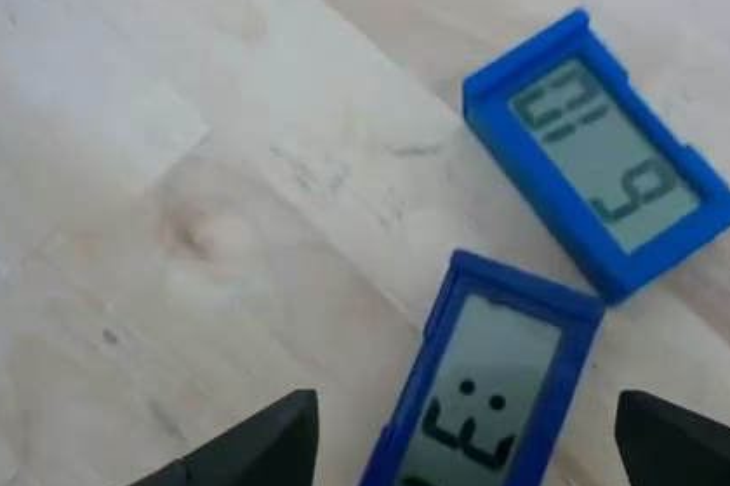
Measure longest side of the small blue plastic digital clock at (623, 190). Give it in inches. Leave out the unit.
2.4

How wide is the small blue plastic digital clock at (623, 190), for grasping purposes, in inches? Leave out the unit.
1.3

Quick one: depth of the small blue plastic digital clock at (623, 190), in inches? Leave out the unit.
4.9

